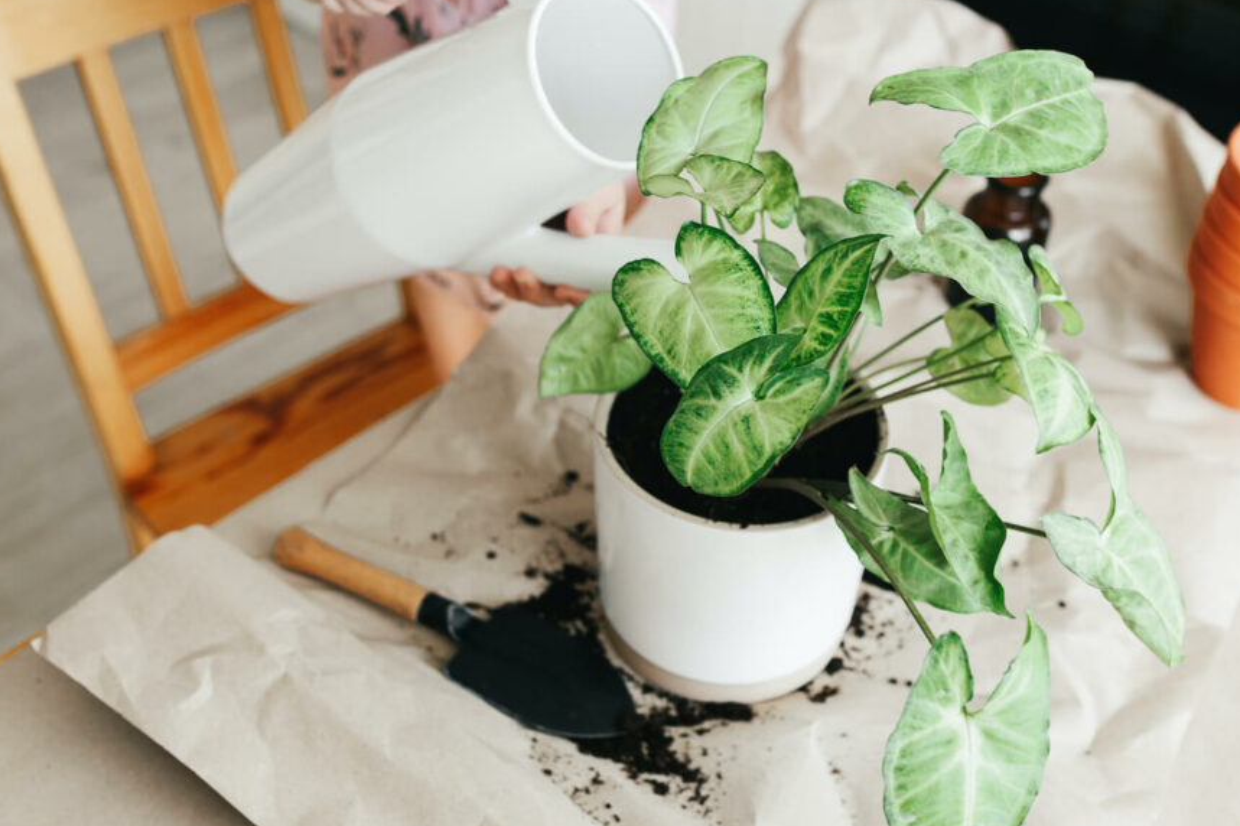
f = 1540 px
The breadth of the amber glass bottle is about 57 mm.
The maximum extent of the syngonium plant at [824, 381] is roughly 322 mm.
From the image, the width of the white ceramic pot at [719, 591] is estimated at 129 mm.
Physically, the white enamel watering can body is about 235 mm in length.
The white enamel watering can body is approximately 130 mm in width.
